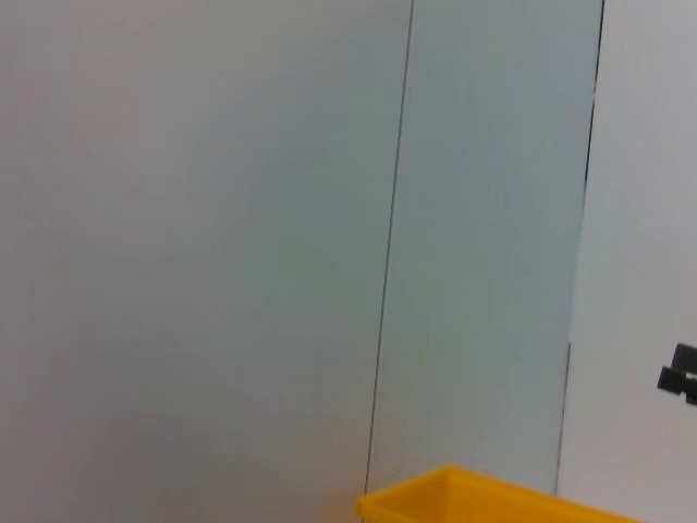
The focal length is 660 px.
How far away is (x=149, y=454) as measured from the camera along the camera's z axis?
407mm

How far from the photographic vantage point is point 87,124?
373 millimetres

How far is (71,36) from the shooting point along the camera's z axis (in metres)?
0.36

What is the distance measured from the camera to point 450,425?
2.168ft

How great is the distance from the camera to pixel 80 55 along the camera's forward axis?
1.207 feet

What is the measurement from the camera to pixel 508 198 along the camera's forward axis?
0.71 meters

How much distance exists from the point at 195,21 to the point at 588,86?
59.0cm

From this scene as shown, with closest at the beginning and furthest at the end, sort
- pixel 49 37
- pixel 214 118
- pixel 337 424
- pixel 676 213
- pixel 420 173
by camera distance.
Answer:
pixel 49 37 < pixel 214 118 < pixel 337 424 < pixel 420 173 < pixel 676 213

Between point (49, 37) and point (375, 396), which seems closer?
point (49, 37)

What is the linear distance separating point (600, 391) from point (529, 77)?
420 mm

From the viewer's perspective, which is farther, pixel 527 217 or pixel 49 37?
pixel 527 217

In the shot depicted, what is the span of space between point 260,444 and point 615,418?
0.57 metres

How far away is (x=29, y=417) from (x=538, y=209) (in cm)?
59.3

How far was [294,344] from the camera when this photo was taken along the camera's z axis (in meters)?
0.49

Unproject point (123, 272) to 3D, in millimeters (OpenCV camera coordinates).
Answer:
(-128, 5, 392)

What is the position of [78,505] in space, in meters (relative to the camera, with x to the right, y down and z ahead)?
(-0.148, 0.135, 0.377)

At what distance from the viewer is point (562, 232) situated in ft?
2.72

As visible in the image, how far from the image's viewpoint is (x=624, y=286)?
2.804ft

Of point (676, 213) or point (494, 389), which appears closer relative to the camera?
point (494, 389)

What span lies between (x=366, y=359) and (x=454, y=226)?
0.551ft

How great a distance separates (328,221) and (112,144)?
17.6 centimetres

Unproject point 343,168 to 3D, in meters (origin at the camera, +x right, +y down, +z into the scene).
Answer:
(0.002, -0.075, 0.515)

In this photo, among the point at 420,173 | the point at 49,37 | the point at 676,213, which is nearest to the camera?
the point at 49,37
